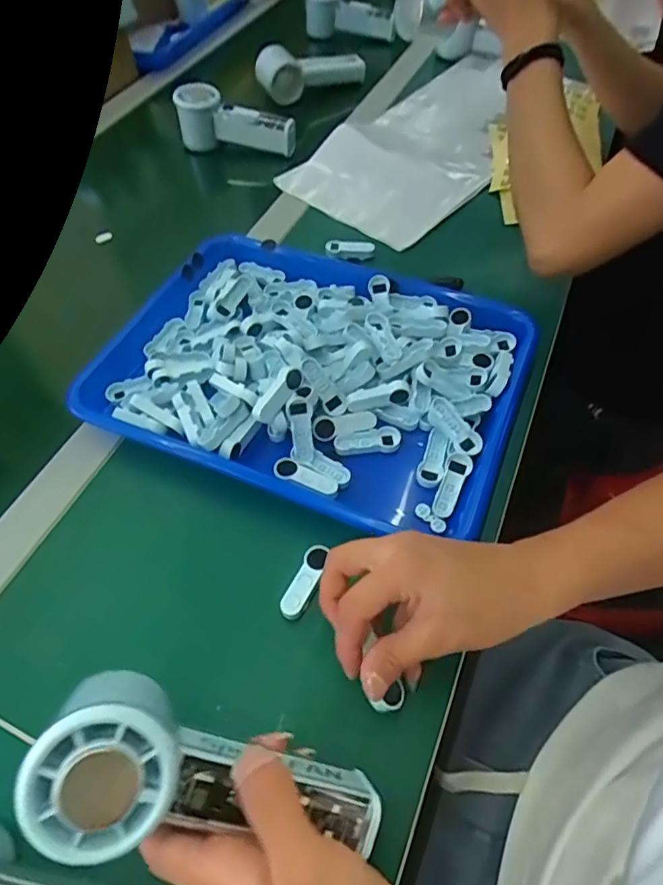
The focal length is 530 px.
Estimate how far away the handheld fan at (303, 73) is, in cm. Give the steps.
Edge pixels: (254, 67), (364, 82)
True size ~ 14.5 cm
Size in pixels = sqrt((364 - 254)**2 + (82 - 67)**2) = 111 px
Depth = focal length * true size / size in pixels = 530 * 14.5 / 111 = 69.2 cm
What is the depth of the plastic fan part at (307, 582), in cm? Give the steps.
Edge pixels: (324, 546), (286, 619)
True size ~ 5.5 cm
Size in pixels = sqrt((324 - 286)**2 + (619 - 546)**2) = 82 px
Depth = focal length * true size / size in pixels = 530 * 5.5 / 82 = 35.5 cm
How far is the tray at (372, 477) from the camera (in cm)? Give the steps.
Edge pixels: (71, 385), (488, 510)
True size ~ 36.2 cm
Size in pixels = sqrt((488 - 71)**2 + (510 - 385)**2) = 435 px
Depth = focal length * true size / size in pixels = 530 * 36.2 / 435 = 44.1 cm
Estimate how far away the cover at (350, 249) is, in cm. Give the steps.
Edge pixels: (324, 249), (374, 251)
True size ~ 5.1 cm
Size in pixels = sqrt((374 - 324)**2 + (251 - 249)**2) = 50 px
Depth = focal length * true size / size in pixels = 530 * 5.1 / 50 = 54.1 cm
